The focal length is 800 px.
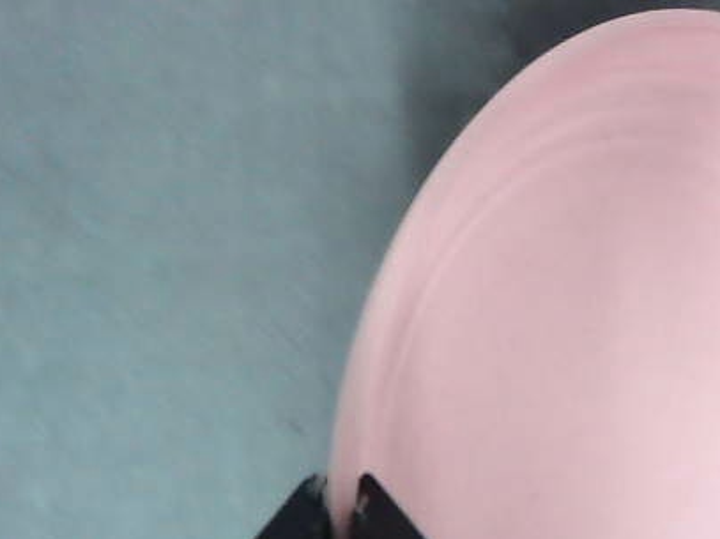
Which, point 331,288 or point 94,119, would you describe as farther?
point 94,119

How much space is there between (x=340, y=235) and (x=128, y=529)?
19.0 centimetres

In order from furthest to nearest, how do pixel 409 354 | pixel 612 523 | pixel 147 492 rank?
pixel 147 492, pixel 612 523, pixel 409 354

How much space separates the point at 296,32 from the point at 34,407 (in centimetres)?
25.0

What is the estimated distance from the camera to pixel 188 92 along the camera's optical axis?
1.476ft

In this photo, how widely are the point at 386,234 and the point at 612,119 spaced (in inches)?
9.12

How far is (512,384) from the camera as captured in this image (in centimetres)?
17.9

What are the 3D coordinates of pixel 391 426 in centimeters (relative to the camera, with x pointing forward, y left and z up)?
(15.9, -0.6, -3.1)

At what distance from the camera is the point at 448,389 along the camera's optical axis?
0.170 meters

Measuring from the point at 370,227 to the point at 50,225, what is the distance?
0.182 meters

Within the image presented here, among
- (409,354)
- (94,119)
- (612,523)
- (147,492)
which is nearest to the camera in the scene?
(409,354)

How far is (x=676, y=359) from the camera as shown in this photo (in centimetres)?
20.0

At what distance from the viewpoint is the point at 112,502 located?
41.7cm

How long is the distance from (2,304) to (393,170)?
23.1 cm

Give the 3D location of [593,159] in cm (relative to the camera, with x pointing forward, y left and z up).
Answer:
(19.0, -5.4, 2.5)

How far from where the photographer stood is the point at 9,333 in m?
0.444

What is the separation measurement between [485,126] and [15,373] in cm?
35.4

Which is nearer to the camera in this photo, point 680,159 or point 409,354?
point 409,354

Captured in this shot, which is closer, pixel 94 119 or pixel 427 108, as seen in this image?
pixel 427 108

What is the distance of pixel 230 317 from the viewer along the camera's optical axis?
1.392 ft

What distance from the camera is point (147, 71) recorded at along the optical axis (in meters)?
0.456

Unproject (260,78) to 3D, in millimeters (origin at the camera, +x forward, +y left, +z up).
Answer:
(444, 54, 104)

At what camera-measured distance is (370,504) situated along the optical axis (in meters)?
0.107
